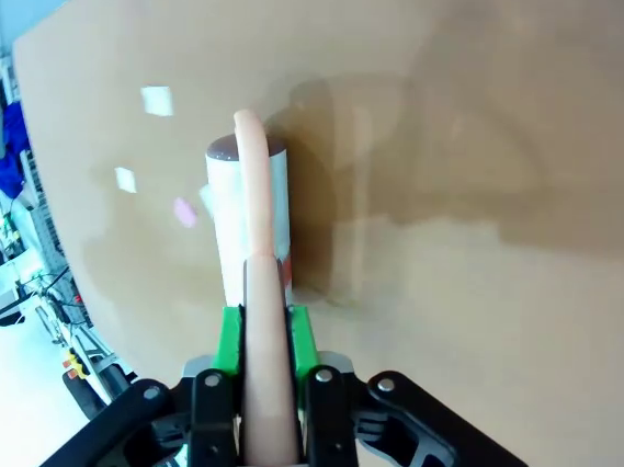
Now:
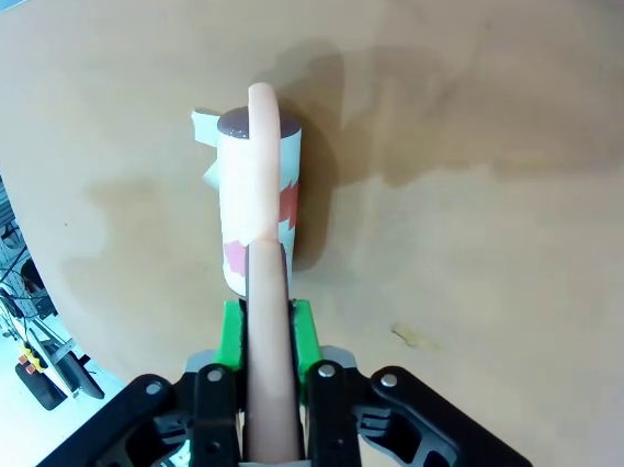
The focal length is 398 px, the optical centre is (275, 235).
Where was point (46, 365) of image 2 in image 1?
[88, 372]
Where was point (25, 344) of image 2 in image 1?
[70, 350]
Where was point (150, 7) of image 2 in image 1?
[119, 10]
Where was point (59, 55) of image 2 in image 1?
[70, 57]
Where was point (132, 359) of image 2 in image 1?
[136, 344]
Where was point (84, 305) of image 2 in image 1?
[100, 290]
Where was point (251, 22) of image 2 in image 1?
[174, 9]
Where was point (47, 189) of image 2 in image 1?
[68, 176]
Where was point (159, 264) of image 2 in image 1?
[141, 236]
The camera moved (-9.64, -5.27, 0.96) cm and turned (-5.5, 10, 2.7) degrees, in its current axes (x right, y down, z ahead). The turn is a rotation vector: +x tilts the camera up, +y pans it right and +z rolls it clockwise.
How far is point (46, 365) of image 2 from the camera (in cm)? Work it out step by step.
In image 1: (88, 372)
Lens distortion: too large to triangulate
Depth by eye ~ 155.9 cm
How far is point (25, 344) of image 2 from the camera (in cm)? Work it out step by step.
In image 1: (70, 350)
Lens distortion: too large to triangulate
Depth by eye ~ 156.7 cm
